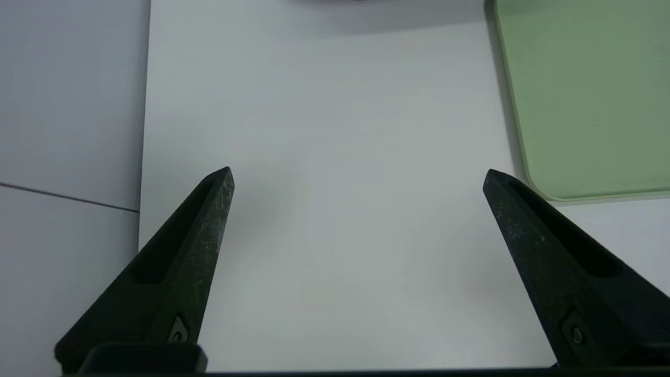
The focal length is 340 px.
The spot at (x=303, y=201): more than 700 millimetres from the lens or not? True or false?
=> false
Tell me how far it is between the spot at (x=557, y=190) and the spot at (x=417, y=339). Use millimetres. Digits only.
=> 210
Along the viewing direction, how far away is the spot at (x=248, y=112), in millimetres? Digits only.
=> 397
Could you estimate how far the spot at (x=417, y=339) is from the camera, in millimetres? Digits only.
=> 329
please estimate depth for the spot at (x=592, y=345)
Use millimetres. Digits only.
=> 71
